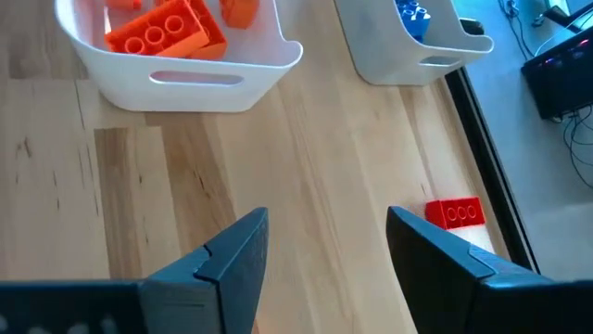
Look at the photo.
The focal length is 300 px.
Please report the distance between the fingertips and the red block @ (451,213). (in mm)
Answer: Looks like 252 mm.
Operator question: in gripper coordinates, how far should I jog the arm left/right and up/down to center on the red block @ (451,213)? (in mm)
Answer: Go 145 mm right and 100 mm down.
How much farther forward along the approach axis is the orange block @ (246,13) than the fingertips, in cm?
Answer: Approximately 19.3 cm.
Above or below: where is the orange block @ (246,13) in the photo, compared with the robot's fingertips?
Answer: In the photo, the orange block @ (246,13) is above the robot's fingertips.
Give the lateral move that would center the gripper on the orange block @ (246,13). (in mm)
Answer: Just about 60 mm left.
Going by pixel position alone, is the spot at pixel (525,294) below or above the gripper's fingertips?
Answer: The spot at pixel (525,294) appears below the gripper's fingertips in the picture.
